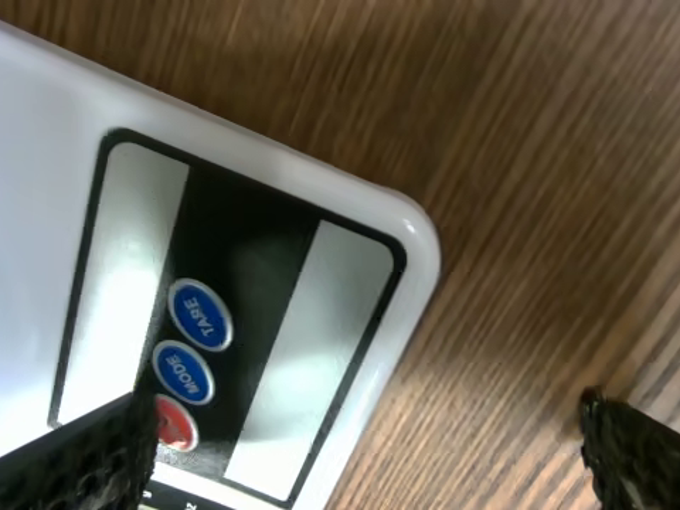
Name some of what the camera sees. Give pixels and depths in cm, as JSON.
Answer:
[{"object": "scale", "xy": [24, 156], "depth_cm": 8.5}]

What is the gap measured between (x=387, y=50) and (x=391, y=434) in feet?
0.275

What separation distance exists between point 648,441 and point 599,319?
0.079 ft

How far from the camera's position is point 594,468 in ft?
0.309

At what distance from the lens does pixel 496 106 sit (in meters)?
0.083

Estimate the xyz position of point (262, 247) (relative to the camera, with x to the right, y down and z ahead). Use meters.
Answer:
(-0.013, -0.001, 0.082)

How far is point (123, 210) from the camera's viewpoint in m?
0.084

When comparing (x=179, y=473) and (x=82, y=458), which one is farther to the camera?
(x=179, y=473)

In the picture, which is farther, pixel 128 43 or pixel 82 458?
pixel 128 43

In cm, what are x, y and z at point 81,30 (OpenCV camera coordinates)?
(-5.3, -4.7, 10.0)

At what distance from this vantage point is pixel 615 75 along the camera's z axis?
0.250ft

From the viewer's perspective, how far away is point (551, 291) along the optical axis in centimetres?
8.9

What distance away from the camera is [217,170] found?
79 millimetres

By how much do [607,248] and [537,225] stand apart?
0.014 m

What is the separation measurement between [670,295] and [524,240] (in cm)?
3.0

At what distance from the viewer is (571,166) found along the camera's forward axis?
82mm

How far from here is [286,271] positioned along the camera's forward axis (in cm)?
8.3
